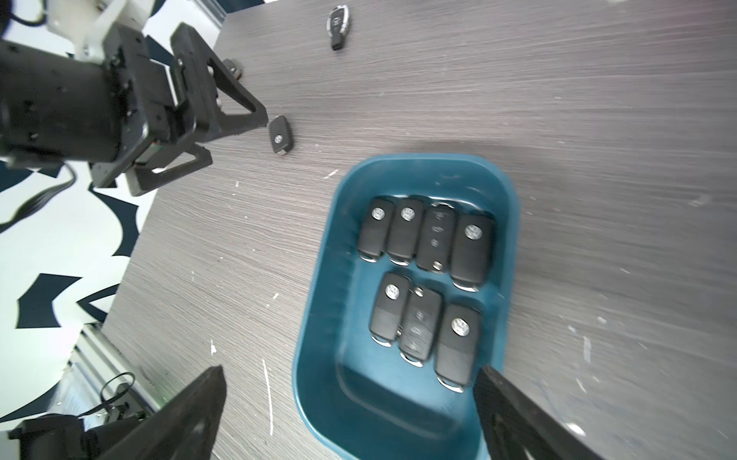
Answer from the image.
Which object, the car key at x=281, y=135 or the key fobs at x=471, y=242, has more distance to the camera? The car key
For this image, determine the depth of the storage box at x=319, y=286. Roughly 10 inches
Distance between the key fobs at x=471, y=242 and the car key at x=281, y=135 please Roughly 13 inches
